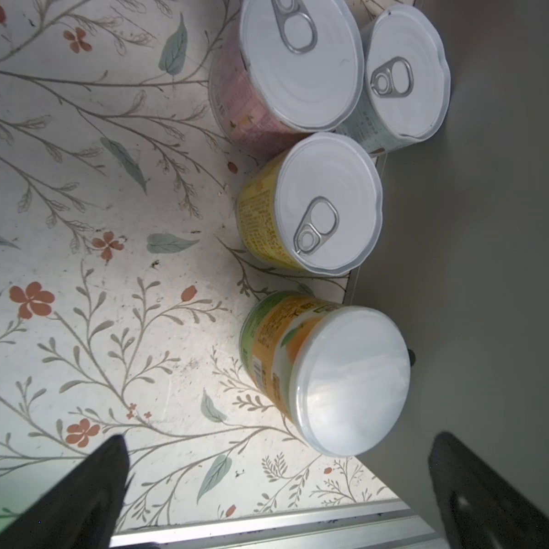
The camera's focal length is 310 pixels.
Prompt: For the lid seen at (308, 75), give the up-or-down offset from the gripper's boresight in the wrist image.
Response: 0.103 meters up in the wrist view.

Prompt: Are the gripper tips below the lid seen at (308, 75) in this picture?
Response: Yes.

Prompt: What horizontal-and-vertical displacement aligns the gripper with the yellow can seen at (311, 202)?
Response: About 0.020 meters to the right and 0.044 meters up.

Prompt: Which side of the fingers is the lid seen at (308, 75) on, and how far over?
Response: My estimate is 0.018 meters to the right.

